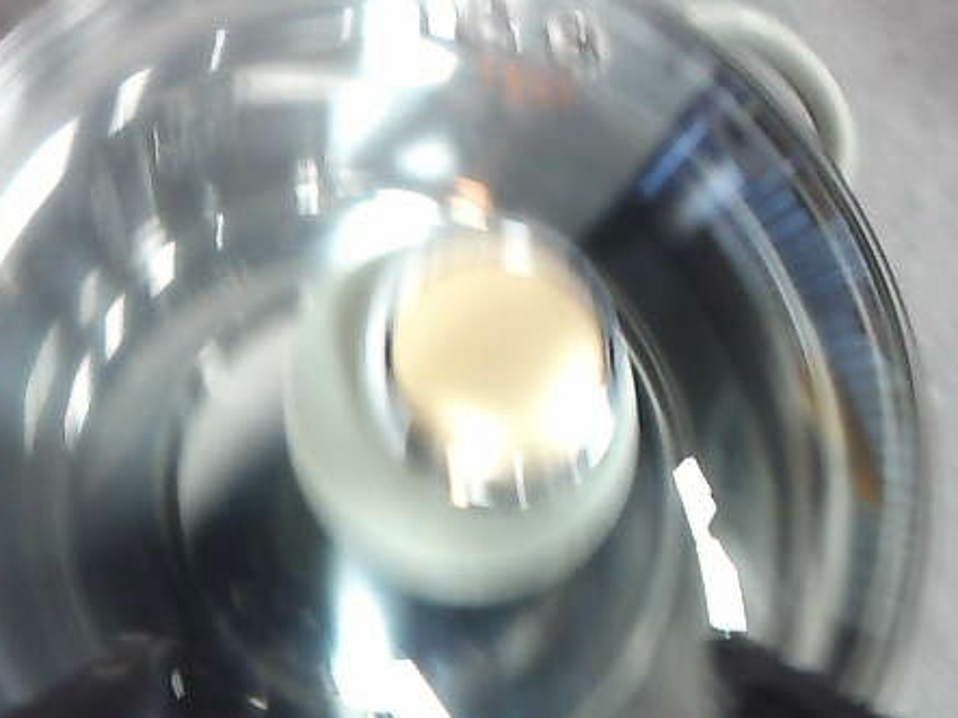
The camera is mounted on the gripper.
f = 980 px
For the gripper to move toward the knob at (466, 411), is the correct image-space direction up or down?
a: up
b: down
a
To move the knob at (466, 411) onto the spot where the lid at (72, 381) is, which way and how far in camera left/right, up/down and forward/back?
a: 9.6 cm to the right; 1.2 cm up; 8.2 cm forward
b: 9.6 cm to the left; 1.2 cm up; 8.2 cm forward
b
